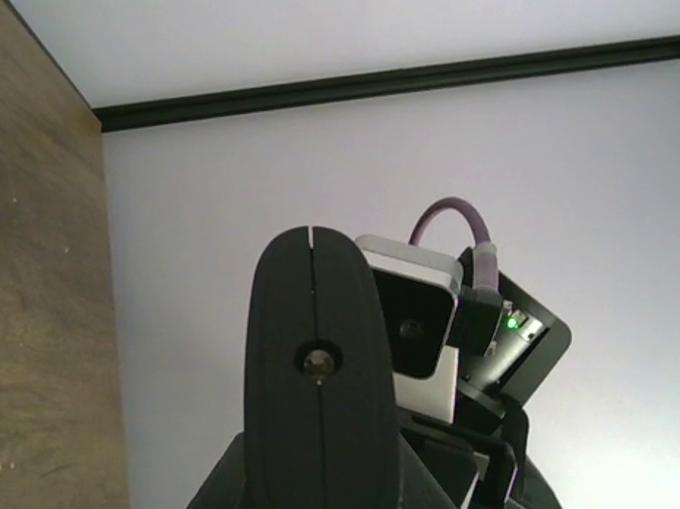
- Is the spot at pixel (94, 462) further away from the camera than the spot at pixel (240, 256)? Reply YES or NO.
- NO
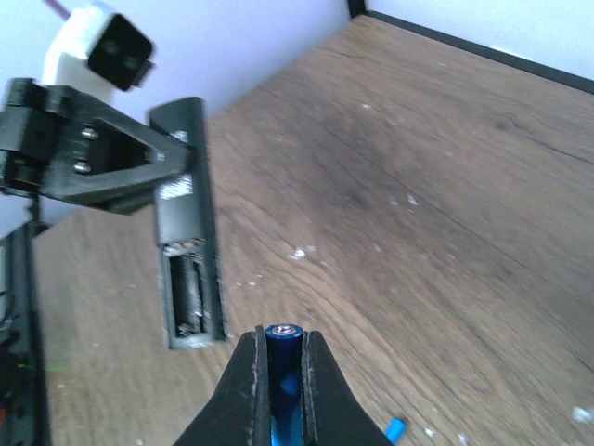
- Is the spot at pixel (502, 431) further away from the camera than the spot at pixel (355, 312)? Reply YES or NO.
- NO
